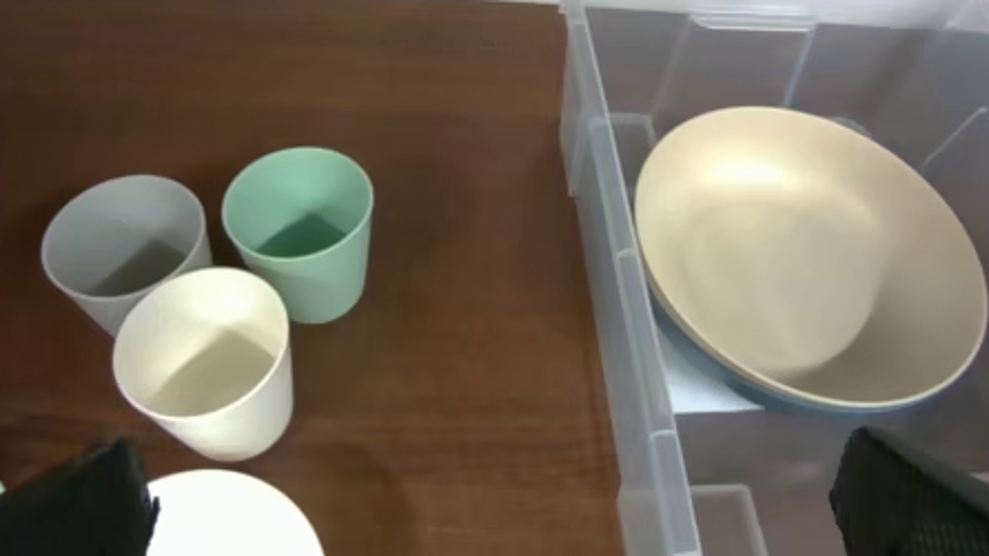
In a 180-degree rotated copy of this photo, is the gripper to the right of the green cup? no
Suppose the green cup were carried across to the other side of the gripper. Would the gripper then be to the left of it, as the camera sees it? yes
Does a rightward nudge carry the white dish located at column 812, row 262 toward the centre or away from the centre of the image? away from the centre
